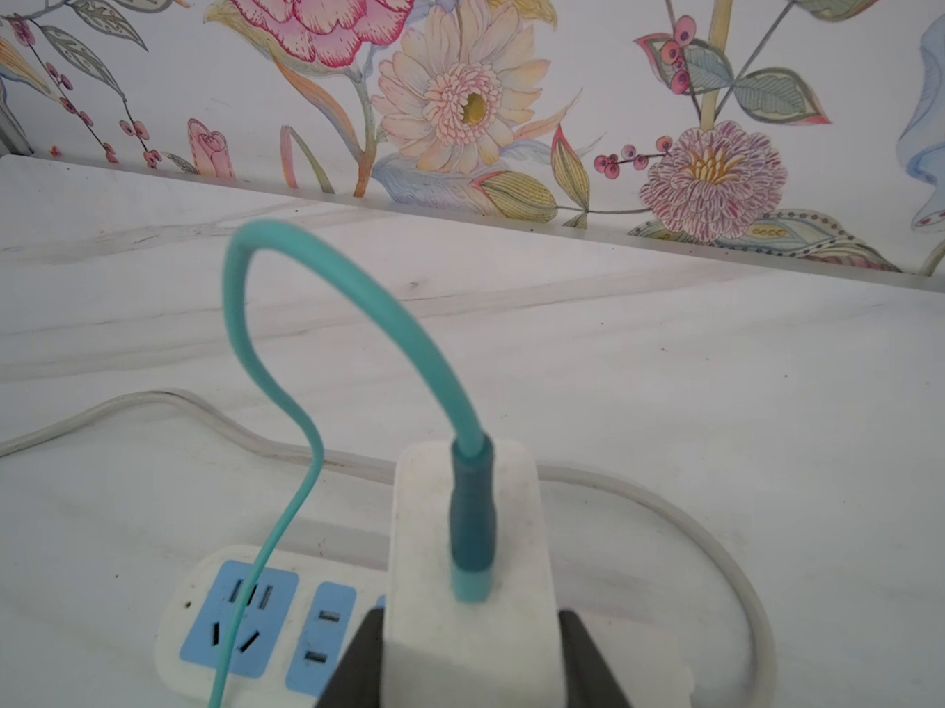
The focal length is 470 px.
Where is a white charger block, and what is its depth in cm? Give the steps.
Location: (470, 664)
Edges: (386, 606), (556, 606)
Span in pixels = 556 - 386 = 170 px
Actual span ~ 2.9 cm
Depth = focal length * actual span / span in pixels = 470 * 2.9 / 170 = 8.0 cm
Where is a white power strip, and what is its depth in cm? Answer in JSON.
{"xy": [642, 652], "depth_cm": 16.1}
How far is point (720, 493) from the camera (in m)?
0.224
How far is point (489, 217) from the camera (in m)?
0.403
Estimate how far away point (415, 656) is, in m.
0.077
